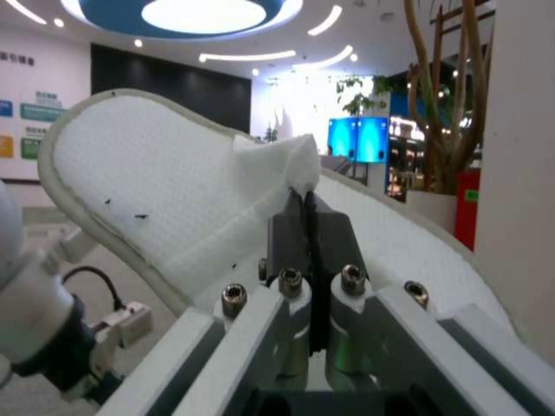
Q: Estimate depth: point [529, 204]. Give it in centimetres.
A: 102.9 centimetres
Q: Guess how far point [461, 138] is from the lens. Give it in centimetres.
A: 159.7 centimetres
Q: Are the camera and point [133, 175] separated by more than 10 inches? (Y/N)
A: N
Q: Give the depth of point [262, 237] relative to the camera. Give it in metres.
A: 0.136 metres
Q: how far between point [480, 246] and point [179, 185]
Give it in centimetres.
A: 136.7 centimetres
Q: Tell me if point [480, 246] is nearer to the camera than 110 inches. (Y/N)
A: Y
